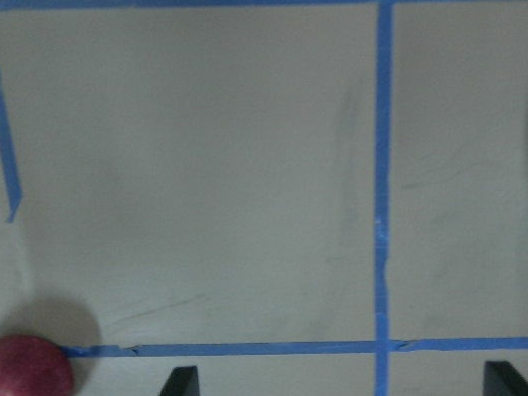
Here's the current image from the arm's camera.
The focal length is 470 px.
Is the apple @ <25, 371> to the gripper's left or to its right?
left
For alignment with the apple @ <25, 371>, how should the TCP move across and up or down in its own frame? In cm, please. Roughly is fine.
19 cm to the left, 6 cm down
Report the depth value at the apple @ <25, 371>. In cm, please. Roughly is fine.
30 cm
